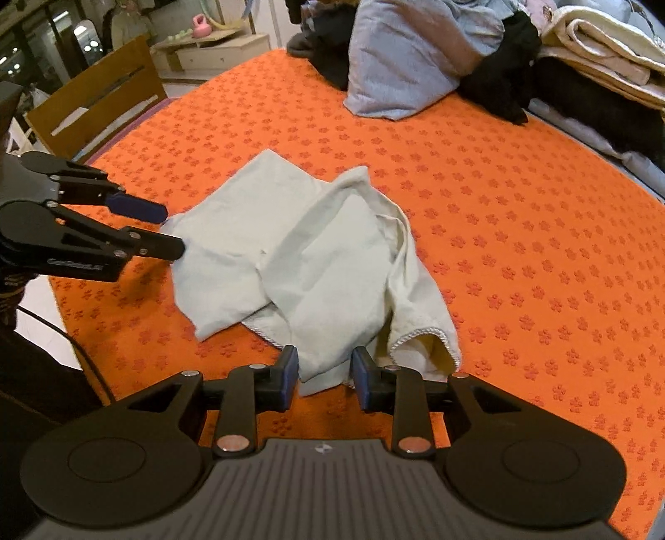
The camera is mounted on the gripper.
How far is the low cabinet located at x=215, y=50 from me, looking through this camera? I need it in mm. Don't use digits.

Two thousand two hundred eighty-nine millimetres.

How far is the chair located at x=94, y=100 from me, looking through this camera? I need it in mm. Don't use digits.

Six hundred five millimetres.

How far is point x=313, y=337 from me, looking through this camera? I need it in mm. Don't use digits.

One hundred fifty-nine millimetres.

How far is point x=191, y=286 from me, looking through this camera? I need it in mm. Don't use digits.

Two hundred thirteen millimetres.

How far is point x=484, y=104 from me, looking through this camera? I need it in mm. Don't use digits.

Three hundred sixteen millimetres.

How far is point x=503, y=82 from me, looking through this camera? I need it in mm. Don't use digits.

Two hundred sixty-eight millimetres.

